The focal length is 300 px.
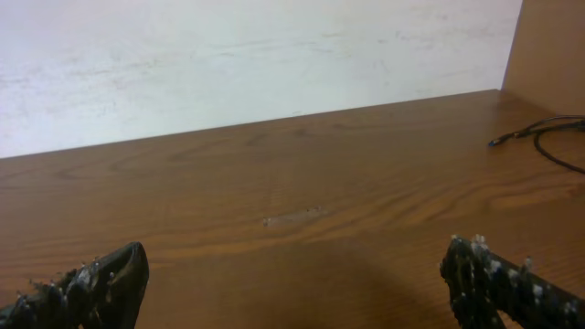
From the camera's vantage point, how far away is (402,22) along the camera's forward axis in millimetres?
565

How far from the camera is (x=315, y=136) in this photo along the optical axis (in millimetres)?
535

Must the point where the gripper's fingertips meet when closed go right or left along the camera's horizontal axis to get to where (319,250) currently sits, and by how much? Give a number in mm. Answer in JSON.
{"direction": "right", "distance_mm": 31}

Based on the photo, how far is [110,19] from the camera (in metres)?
0.498

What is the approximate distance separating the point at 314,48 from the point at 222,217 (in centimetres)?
37.0

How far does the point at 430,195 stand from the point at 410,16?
376 mm

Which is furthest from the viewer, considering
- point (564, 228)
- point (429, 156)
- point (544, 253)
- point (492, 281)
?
point (429, 156)

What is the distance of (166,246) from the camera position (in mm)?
338

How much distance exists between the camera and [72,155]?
0.566 metres

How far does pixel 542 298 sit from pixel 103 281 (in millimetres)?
102

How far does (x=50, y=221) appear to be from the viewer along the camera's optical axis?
39.7cm

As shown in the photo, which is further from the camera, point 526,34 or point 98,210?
point 526,34

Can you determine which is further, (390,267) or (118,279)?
(390,267)

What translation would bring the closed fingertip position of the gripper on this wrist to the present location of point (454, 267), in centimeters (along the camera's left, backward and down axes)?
(-4.7, 1.1, -0.5)

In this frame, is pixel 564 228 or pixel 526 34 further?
pixel 526 34

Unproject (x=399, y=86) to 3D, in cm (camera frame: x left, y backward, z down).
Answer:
(-23.2, -62.4, -16.2)

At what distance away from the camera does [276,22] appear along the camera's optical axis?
535 mm

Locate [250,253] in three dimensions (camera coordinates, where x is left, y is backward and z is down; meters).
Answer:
(0.042, -0.317, 0.097)

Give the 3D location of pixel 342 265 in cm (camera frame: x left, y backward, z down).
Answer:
(-5.2, -29.3, 10.1)

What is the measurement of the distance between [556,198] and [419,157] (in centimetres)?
16.4

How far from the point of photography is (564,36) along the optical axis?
0.514m

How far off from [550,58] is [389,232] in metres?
0.506

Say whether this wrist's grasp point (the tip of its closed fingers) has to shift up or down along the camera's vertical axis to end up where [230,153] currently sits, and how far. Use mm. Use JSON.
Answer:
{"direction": "up", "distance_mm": 51}

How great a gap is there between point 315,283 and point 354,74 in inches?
17.59

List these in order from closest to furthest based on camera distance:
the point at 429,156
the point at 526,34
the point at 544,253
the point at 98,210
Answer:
1. the point at 544,253
2. the point at 98,210
3. the point at 429,156
4. the point at 526,34

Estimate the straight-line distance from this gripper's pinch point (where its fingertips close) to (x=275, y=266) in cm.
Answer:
21.7

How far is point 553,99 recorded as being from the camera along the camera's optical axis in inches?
21.54
